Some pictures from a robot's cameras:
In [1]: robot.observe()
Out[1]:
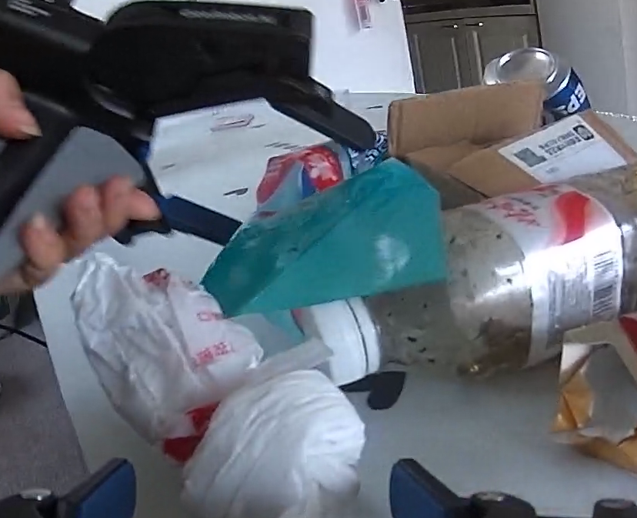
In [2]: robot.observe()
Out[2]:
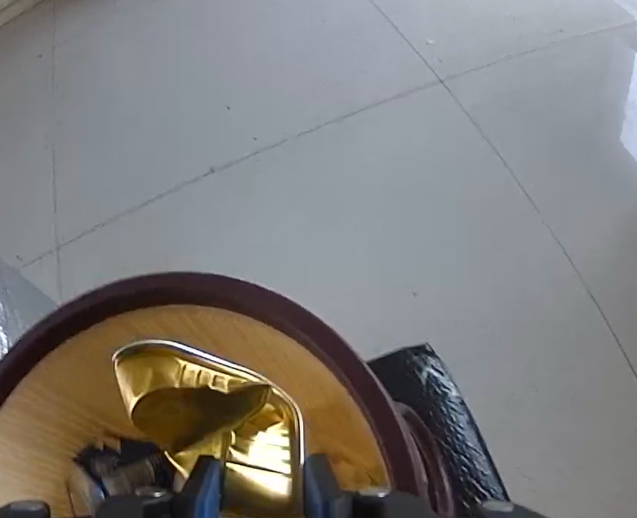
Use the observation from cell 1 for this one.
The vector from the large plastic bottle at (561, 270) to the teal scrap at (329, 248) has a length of 8.2 centimetres.
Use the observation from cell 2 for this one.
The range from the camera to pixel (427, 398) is 48.1 centimetres.
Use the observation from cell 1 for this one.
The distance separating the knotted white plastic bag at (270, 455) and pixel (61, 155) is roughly 15.2 centimetres.
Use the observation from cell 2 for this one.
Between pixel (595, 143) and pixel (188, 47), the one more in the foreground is pixel (595, 143).
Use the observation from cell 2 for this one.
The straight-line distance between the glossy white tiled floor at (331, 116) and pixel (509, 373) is 56.7 centimetres.
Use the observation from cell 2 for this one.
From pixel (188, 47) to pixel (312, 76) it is 36.0 centimetres.
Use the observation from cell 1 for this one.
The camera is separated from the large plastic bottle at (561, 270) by 18.9 centimetres.
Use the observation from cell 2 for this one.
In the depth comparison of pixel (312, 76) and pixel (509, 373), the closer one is pixel (509, 373).
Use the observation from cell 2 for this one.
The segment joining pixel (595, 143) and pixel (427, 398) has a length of 64.7 centimetres.
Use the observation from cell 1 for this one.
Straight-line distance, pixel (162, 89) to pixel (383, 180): 9.4 centimetres.
